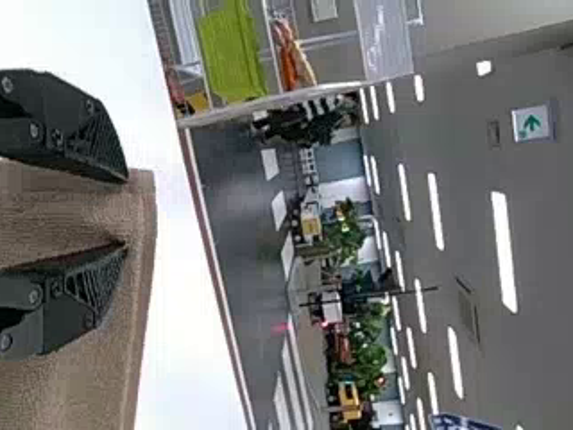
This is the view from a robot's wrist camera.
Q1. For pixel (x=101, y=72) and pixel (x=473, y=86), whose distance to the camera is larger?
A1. Pixel (x=473, y=86).

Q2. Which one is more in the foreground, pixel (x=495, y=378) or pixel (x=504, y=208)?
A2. Pixel (x=504, y=208).

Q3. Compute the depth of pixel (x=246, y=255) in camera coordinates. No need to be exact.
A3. 4.4 m.

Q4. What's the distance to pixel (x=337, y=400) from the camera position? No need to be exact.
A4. 8.7 m.

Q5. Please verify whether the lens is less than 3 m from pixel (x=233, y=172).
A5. No.

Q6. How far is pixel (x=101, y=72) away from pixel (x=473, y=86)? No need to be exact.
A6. 4.6 m.

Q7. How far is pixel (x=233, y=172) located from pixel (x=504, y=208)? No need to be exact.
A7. 2.8 m.

